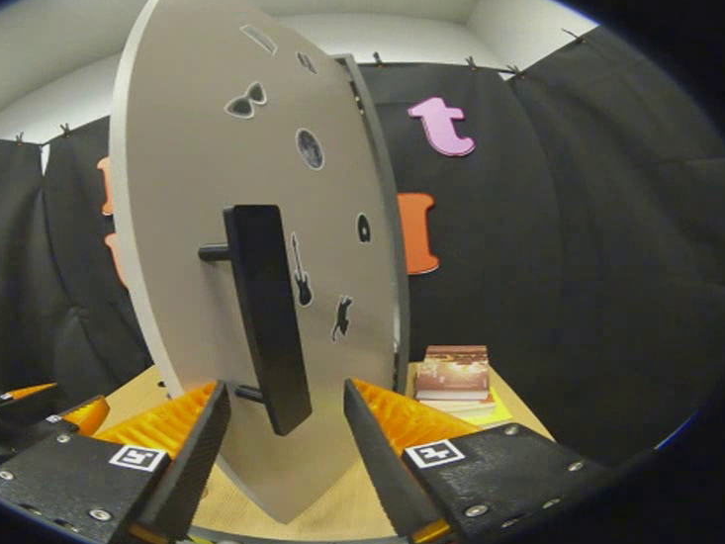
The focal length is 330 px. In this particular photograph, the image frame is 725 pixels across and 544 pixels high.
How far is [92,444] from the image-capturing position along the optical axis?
0.051 metres

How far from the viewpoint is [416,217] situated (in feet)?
2.758

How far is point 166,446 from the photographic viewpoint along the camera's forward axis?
69 mm

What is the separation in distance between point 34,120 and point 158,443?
1.511 meters

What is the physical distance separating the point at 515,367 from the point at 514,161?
2.300 ft

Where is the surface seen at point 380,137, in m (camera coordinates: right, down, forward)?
(0.032, -0.193, 0.374)

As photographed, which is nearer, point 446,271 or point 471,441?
point 471,441

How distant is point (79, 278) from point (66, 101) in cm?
86.9

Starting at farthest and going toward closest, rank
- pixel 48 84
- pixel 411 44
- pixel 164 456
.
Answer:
1. pixel 411 44
2. pixel 48 84
3. pixel 164 456

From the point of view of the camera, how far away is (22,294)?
1.950 feet

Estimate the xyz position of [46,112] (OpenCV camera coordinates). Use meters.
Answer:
(-1.194, -0.759, 0.598)

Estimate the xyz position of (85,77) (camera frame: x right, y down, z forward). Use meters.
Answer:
(-1.064, -0.953, 0.661)

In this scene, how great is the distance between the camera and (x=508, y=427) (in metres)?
0.082

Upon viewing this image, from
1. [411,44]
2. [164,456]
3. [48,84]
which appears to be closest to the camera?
[164,456]

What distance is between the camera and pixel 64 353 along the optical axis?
0.689 m

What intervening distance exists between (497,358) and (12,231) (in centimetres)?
172.7

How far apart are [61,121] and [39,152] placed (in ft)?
0.654

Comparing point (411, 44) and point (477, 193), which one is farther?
point (411, 44)

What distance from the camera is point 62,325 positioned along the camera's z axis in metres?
0.685

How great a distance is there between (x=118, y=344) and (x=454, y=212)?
117.3 cm

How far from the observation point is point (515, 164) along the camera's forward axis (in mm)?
805

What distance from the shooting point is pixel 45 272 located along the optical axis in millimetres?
645

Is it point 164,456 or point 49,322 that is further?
point 49,322
